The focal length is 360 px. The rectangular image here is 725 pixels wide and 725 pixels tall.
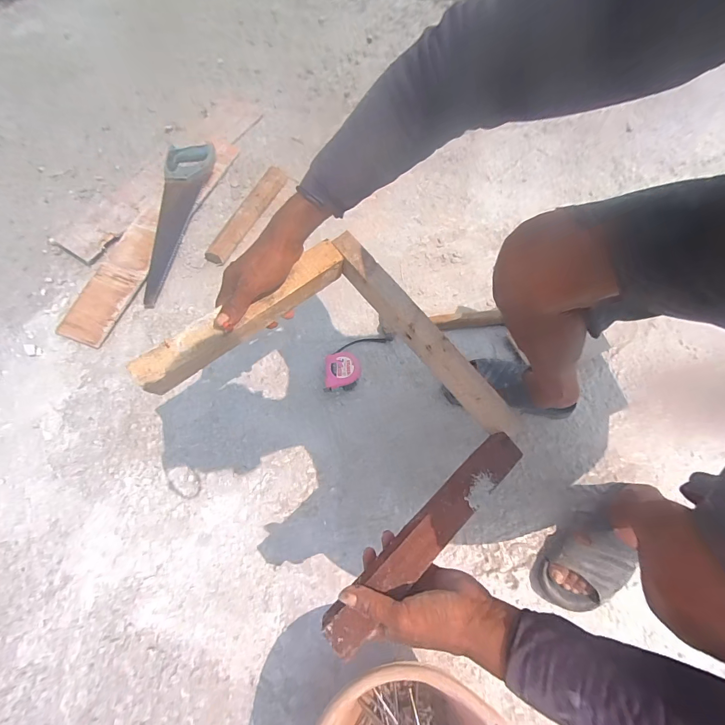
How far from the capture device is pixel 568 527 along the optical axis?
2.112ft

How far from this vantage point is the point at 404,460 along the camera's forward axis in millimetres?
716

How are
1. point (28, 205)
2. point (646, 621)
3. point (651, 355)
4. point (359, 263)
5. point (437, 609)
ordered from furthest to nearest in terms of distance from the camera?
point (28, 205), point (651, 355), point (646, 621), point (359, 263), point (437, 609)

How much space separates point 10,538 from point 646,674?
3.281ft

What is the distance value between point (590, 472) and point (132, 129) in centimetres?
171.7

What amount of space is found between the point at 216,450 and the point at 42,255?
2.649 feet

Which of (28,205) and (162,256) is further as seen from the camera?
(28,205)

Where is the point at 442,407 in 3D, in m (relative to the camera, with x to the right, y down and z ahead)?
(0.168, 0.095, 0.746)

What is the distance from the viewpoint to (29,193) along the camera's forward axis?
1.114m

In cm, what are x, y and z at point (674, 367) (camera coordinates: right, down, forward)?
(71.7, 1.0, 81.8)

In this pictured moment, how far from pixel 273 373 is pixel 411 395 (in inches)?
12.55

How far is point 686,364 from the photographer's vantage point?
82.0 cm

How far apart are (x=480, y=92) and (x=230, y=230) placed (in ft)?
2.673

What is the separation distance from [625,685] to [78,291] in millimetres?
1267

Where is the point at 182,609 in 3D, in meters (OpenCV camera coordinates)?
(-0.322, 0.442, 0.638)

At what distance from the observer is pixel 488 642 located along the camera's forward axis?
1.002 ft

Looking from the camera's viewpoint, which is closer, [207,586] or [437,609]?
[437,609]

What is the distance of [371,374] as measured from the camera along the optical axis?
0.807 metres

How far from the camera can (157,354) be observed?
391mm

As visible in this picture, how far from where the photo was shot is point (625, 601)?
0.655 metres

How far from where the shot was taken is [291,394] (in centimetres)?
79.6

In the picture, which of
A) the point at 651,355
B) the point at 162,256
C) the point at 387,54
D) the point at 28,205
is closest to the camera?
the point at 651,355

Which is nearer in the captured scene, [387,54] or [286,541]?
[286,541]
